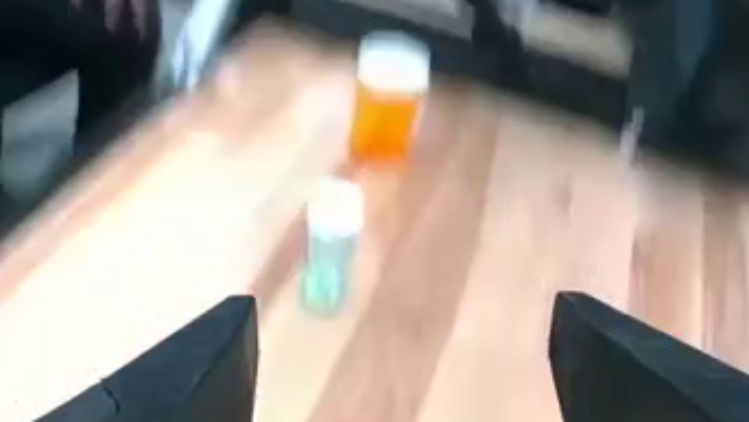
Q: If the photo were a map with north at the top, would the bluish white-capped bottle seen at (339, 200) be south of the orange bottle seen at (391, 60)?
A: Yes.
Q: Compared with the orange bottle seen at (391, 60), does the bluish white-capped bottle seen at (339, 200) have more room between it and the photo's bottom edge?
A: No.
